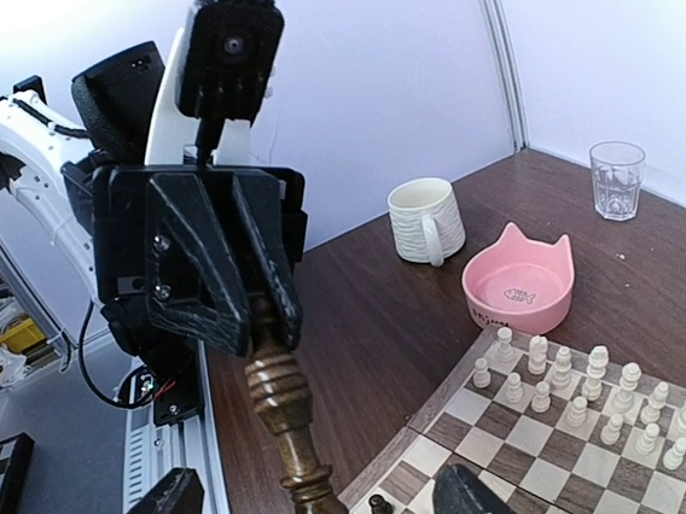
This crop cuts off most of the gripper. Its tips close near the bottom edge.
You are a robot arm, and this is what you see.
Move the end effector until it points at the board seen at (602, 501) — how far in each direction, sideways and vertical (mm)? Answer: right 201mm; down 142mm
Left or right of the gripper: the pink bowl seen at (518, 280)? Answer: right
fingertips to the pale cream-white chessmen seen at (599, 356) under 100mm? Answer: no
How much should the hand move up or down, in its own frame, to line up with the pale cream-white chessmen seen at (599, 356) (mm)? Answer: down 71mm
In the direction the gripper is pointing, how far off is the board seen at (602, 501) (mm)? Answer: approximately 61mm
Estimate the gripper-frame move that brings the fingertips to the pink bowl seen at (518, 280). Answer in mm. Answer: right 239mm; down 99mm; forward 336mm
